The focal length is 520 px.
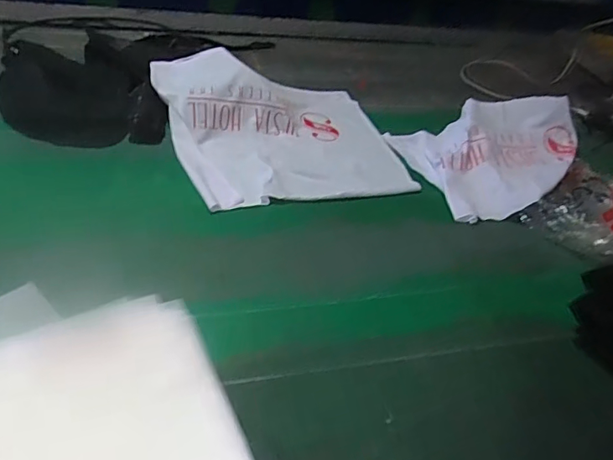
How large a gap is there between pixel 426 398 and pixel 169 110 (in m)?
0.553

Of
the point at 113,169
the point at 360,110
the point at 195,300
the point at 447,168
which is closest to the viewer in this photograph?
the point at 195,300

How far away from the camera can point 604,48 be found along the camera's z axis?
1.274 metres

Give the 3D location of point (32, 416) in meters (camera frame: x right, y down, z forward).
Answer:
(-0.236, 0.161, 0.433)

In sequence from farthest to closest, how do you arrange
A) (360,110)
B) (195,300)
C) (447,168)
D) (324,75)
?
(324,75) > (360,110) > (447,168) > (195,300)

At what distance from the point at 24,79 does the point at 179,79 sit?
0.773 feet

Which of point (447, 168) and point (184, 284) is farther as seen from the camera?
point (447, 168)

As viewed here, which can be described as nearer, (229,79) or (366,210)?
(366,210)

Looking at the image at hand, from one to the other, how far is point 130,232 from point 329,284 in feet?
0.845

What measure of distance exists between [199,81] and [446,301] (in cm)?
50.7

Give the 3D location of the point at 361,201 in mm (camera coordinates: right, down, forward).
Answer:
(78, -42, 752)

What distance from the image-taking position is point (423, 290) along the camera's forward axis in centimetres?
62.4

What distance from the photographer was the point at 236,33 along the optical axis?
3.956 feet

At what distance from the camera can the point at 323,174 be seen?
803 mm

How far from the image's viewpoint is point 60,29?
1069 millimetres

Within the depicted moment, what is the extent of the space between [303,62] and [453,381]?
0.795m

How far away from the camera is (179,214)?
0.675m

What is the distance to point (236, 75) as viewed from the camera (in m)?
0.832

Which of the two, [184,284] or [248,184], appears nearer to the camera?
[184,284]

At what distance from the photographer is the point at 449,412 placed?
20.14 inches

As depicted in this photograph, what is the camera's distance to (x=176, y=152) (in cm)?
76.6

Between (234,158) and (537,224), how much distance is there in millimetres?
453

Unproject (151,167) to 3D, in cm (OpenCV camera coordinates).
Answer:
(-22.3, -9.0, 73.4)
